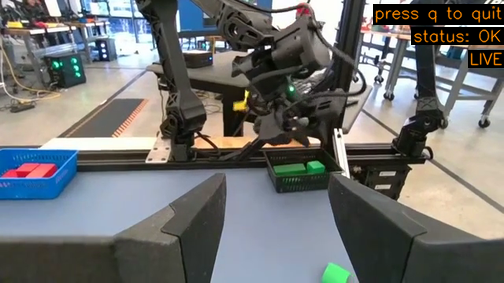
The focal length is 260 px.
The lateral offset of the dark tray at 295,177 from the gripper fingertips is 74 millimeters to the right.
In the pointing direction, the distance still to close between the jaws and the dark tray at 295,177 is 376 millimeters.
